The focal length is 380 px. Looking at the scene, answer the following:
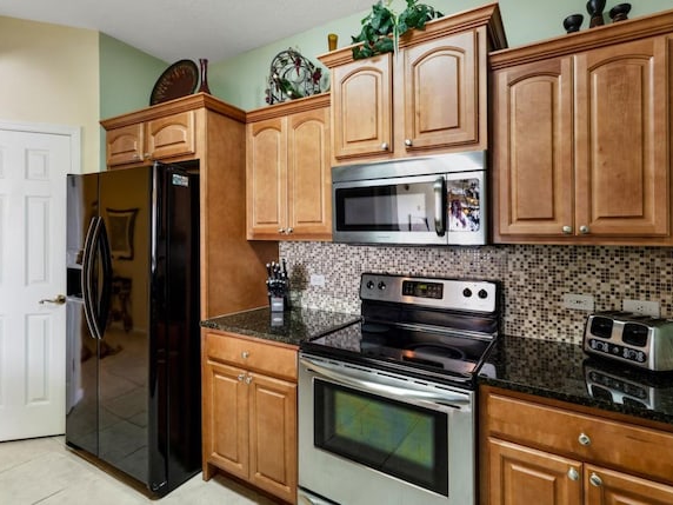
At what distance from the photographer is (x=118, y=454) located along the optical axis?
2196mm

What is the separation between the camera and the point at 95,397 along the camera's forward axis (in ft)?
7.47

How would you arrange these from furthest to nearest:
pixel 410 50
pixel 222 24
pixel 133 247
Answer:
1. pixel 222 24
2. pixel 133 247
3. pixel 410 50

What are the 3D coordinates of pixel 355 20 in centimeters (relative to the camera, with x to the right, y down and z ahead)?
(13, -147, 238)

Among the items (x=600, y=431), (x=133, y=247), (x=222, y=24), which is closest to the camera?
(x=600, y=431)

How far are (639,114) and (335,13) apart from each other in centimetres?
183

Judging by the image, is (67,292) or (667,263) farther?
(67,292)

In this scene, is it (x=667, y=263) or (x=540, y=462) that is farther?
(x=667, y=263)

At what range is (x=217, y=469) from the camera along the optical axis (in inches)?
88.4

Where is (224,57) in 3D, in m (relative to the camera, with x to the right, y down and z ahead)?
(-0.86, -1.50, 2.94)

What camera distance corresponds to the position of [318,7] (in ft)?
7.63

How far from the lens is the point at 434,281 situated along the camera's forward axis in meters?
1.99

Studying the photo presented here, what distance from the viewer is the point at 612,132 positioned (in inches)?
54.0

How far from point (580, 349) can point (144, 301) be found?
7.05ft

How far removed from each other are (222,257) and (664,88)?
2.20 m

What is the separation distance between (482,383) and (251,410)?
1200 mm

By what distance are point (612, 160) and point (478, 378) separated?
3.13 feet

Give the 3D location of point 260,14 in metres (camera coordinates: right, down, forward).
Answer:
(-0.48, -1.51, 2.41)

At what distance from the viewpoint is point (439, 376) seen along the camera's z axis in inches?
54.4

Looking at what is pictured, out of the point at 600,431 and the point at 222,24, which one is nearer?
the point at 600,431

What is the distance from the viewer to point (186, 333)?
2.21 meters

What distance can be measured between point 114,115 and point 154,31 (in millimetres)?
661

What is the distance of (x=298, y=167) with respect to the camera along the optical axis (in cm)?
220
